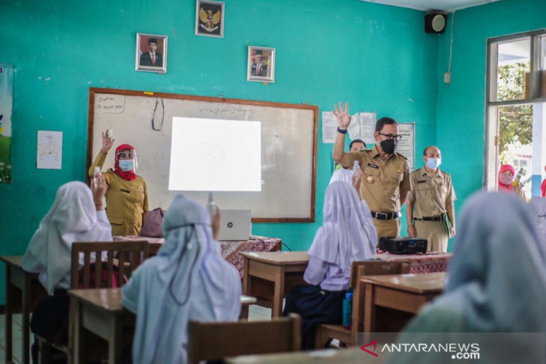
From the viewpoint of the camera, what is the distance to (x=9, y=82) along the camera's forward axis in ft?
19.1

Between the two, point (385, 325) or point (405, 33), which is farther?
point (405, 33)

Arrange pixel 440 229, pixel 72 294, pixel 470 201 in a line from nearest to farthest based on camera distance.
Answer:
pixel 470 201 → pixel 72 294 → pixel 440 229

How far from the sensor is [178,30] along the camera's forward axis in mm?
6590

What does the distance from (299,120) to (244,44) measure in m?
1.01

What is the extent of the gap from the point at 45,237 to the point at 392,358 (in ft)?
8.52

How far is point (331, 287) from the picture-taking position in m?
3.91

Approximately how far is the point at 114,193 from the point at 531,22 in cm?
480

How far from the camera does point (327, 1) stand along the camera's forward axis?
744cm

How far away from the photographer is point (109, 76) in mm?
6254

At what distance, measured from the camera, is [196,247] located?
2504 millimetres

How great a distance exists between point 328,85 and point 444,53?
1733 millimetres

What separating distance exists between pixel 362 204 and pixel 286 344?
2.60 meters

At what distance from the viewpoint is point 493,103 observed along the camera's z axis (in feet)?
24.8

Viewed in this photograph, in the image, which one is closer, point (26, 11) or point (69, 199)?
point (69, 199)

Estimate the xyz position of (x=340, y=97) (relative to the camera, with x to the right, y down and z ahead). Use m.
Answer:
(0.77, -0.97, 7.51)

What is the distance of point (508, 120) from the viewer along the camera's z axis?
7.54 meters

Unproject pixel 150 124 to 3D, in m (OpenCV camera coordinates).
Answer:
(-1.20, -0.56, 6.43)

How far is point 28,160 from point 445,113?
490cm

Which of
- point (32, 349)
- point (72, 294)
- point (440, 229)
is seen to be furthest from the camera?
point (440, 229)

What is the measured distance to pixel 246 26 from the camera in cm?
693

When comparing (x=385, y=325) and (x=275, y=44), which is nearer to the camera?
(x=385, y=325)

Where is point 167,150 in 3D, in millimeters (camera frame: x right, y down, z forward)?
(-1054, -310, 6543)
